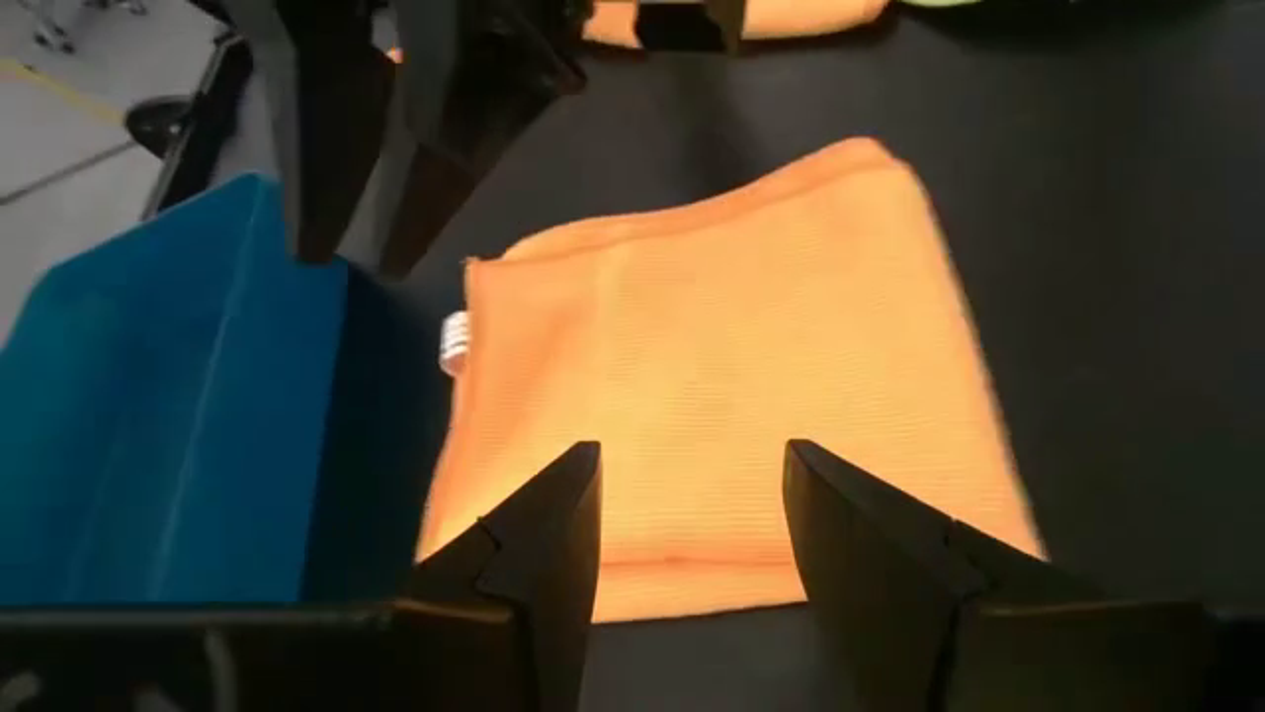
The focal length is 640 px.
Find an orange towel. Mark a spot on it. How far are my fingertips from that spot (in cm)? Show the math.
Where the fingertips would meet: at (696, 474), depth ≈ 11.0 cm
Orange towel: at (726, 325), depth ≈ 23.6 cm
Ahead = object depth - fingertip depth = 23.6 - 11.0 = 12.6 cm
Right of the fingertips ≈ 2.3 cm
Down from the fingertips ≈ -3.3 cm
Total distance = √(ahead² + right² + down²) = √(12.6² + 2.3² + (-3.3)²) = 13.2 cm
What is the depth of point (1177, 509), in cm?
17.2
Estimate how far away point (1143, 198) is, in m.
0.210
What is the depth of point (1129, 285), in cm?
20.0
